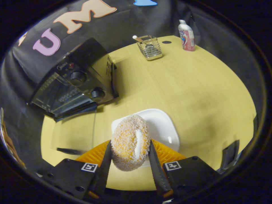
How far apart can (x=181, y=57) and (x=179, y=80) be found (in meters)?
0.155

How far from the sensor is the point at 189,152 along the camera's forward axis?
0.143 metres

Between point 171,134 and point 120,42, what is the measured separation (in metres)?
0.656

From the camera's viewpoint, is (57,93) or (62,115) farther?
(57,93)

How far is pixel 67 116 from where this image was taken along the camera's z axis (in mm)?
282

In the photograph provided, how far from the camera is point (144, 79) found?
0.296 metres

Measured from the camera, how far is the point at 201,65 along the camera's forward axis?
259mm

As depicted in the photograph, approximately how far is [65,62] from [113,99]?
0.636 ft

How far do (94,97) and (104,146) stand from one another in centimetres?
14.8

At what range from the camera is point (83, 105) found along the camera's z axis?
10.52 inches

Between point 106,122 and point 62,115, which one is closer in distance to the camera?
point 106,122

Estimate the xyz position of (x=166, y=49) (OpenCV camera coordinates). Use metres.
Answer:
(0.154, -0.302, 0.372)

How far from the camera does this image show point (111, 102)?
0.284m

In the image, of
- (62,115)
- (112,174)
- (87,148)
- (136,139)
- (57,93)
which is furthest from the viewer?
(57,93)

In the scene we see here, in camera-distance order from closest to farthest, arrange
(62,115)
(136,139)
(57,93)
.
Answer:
(136,139) → (62,115) → (57,93)

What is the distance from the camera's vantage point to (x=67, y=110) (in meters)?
0.275

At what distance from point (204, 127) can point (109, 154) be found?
204 mm

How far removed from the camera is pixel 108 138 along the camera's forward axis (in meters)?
0.215

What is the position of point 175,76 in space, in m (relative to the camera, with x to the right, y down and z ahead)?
(0.127, -0.094, 0.266)

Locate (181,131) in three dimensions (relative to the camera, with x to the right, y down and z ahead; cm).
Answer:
(10.0, 7.4, 17.6)

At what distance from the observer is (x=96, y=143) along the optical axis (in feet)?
0.697

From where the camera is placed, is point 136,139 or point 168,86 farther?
point 168,86

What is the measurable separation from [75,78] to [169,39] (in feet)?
1.921
